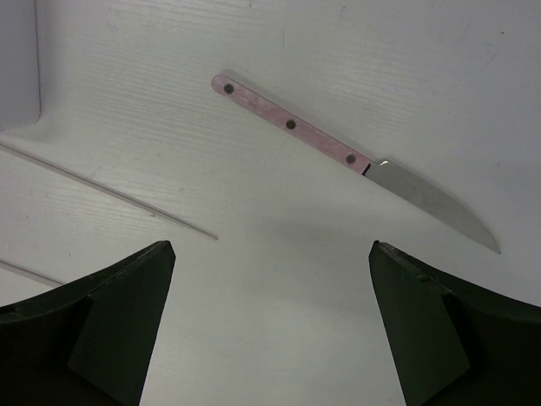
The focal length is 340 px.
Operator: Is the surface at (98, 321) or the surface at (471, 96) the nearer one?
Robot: the surface at (98, 321)
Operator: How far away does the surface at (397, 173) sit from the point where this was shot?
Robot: about 0.234 meters
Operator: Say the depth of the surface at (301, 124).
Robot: about 0.224 meters
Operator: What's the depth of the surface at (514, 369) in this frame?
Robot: about 0.059 meters
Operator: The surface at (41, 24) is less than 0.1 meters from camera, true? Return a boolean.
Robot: false
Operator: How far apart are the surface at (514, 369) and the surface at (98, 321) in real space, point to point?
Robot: about 0.092 meters
